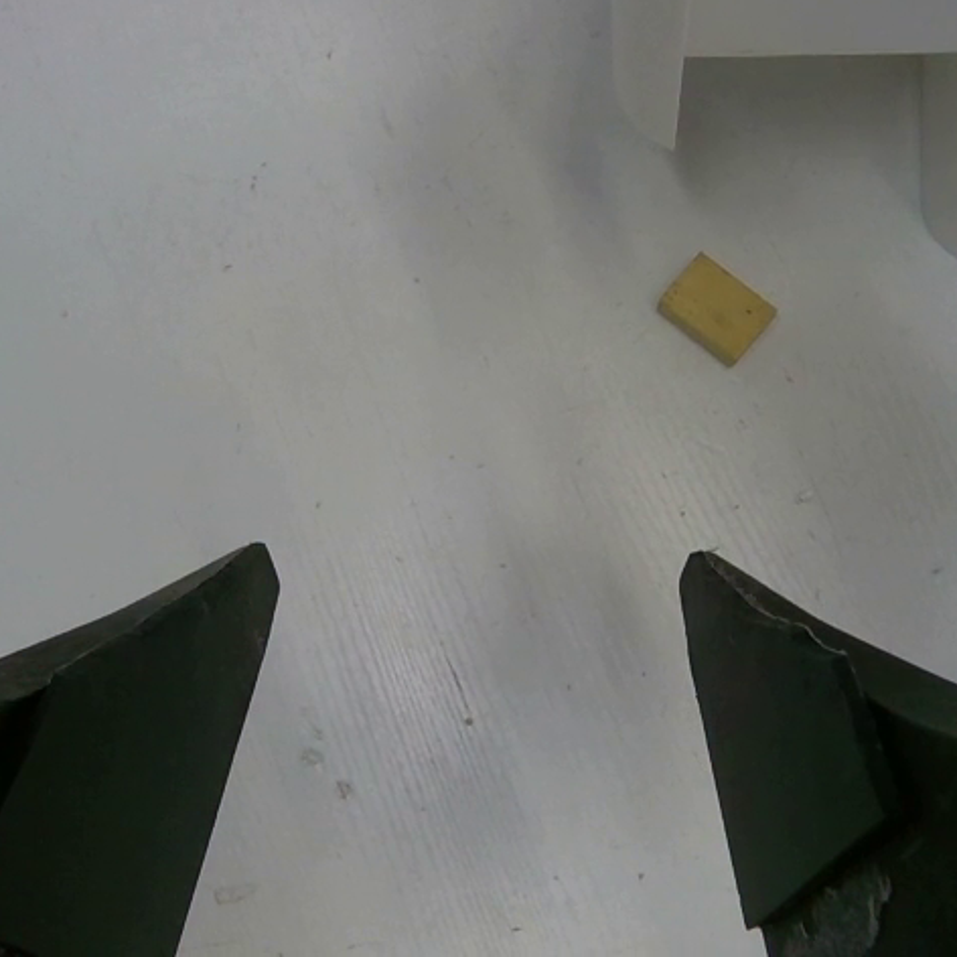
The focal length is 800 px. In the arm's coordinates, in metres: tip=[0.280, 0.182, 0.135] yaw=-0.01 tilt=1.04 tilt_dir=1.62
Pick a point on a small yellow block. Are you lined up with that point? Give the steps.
Small yellow block: pixel (708, 303)
Spot straight below the gripper: (523, 586)
Gap right in the image ≈ 0.061 m
Gap up in the image ≈ 0.091 m
Image right, in the arm's axes = (cos(yaw), sin(yaw)) = (cos(-0.01), sin(-0.01)) = (1.000, -0.010)
Image up, in the arm's axes = (-sin(yaw), cos(yaw)) = (0.010, 1.000)
Move = gap right × image right + gap up × image up = 0.061 × (1.000, -0.010) + 0.091 × (0.010, 1.000) = (0.062, 0.090) m
Goal = tip + move = (0.280, 0.182) + (0.062, 0.090) = (0.342, 0.272) m
Length of the move = √(0.062² + 0.090²) = 0.109 m
Lined up (within 0.02 m)? 0.109 ≥ 0.02, so no
